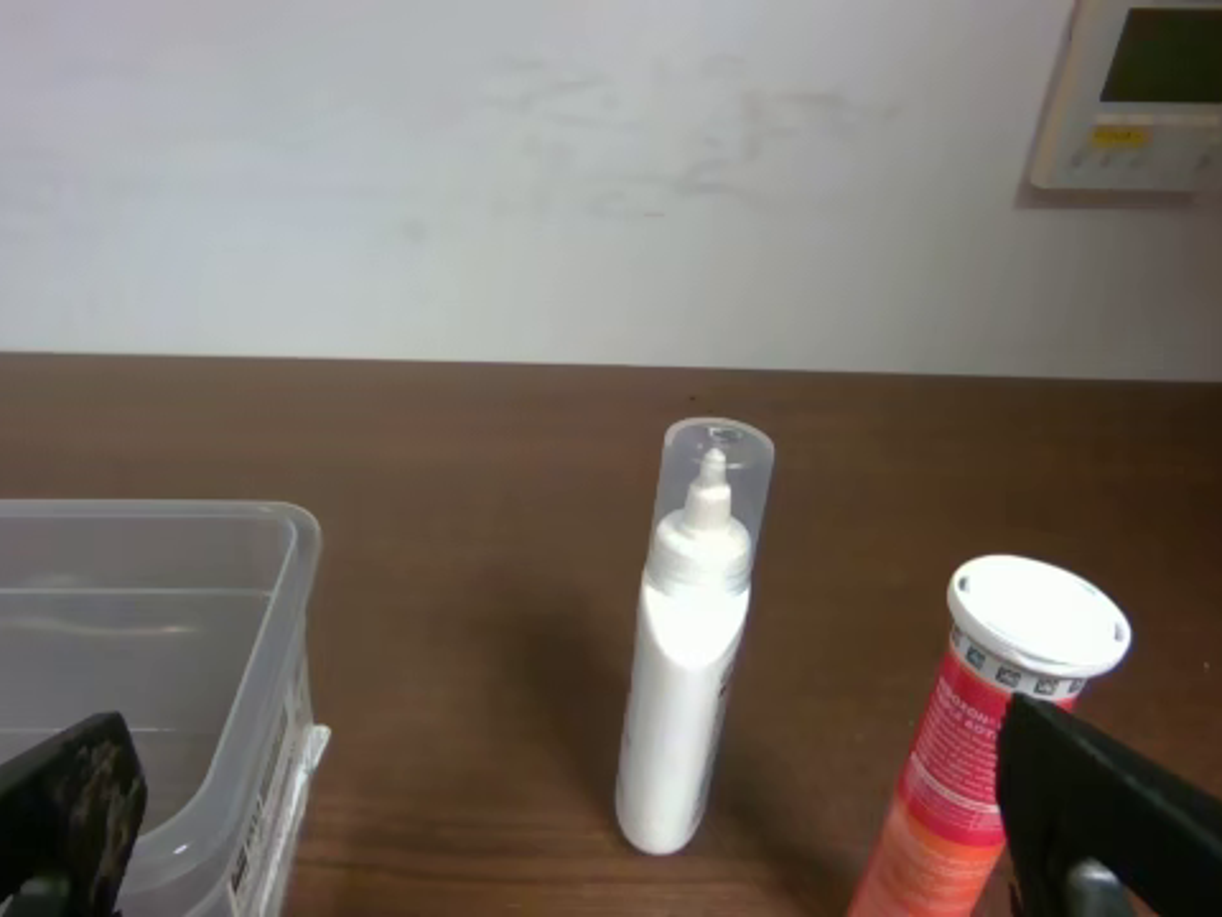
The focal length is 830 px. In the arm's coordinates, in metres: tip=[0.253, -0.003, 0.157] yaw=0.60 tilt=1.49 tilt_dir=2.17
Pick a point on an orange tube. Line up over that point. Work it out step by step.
Orange tube: at (989, 739)
Going straight down, the gripper lands: below the picture
Offset right in the picture: about 0.048 m
Offset up in the picture: about -0.004 m
Picture right, in the arm's axes = (cos(yaw), sin(yaw)) = (cos(0.60), sin(0.60)) = (0.825, 0.565)
Picture up, in the arm's axes = (-sin(yaw), cos(yaw)) = (-0.565, 0.825)
Move = offset right * picture right + offset up * picture up = 0.048 * (0.825, 0.565) + (-0.004) * (-0.565, 0.825) = (0.042, 0.024) m
Target = tip + move = (0.253, -0.003) + (0.042, 0.024) = (0.295, 0.021) m
Length of the move = sqrt(0.042^2 + 0.024^2) = 0.048 m
Already lined up (within 0.02 m)? 0.048 >= 0.02, so no
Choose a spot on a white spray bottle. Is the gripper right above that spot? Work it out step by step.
White spray bottle: at (693, 635)
Going straight down, the gripper lands: below the picture
Offset right in the picture: about 0.045 m
Offset up in the picture: about 0.108 m
Picture right, in the arm's axes = (cos(yaw), sin(yaw)) = (cos(0.60), sin(0.60)) = (0.825, 0.565)
Picture up, in the arm's axes = (-sin(yaw), cos(yaw)) = (-0.565, 0.825)
Move = offset right * picture right + offset up * picture up = 0.045 * (0.825, 0.565) + 0.108 * (-0.565, 0.825) = (-0.024, 0.115) m
Target = tip + move = (0.253, -0.003) + (-0.024, 0.115) = (0.229, 0.112) m
Length of the move = sqrt((-0.024)^2 + 0.115^2) = 0.117 m
Lined up (within 0.02 m)? 0.117 >= 0.02, so no
